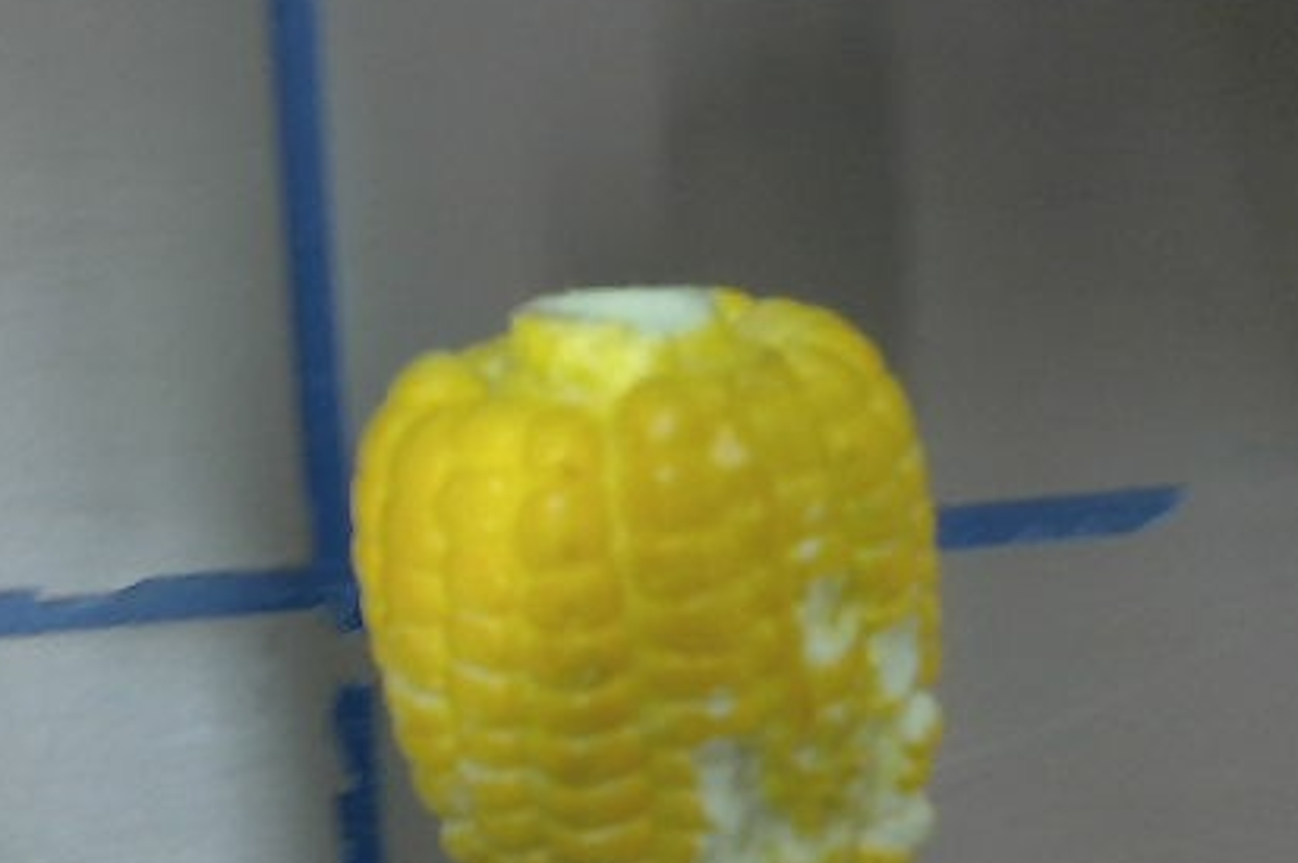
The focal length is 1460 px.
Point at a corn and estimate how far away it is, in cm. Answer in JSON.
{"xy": [647, 562], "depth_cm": 10.8}
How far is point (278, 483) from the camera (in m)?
0.309
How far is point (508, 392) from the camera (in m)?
0.117
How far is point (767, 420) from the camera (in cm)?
11.1
